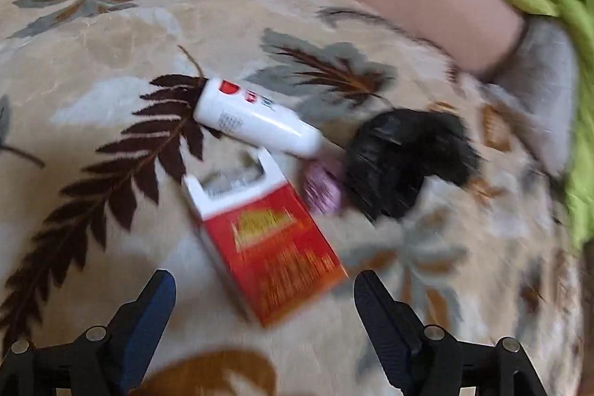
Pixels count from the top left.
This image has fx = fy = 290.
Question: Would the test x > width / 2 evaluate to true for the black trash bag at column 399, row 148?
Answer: Yes

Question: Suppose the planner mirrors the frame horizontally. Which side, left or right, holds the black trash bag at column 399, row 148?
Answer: Left

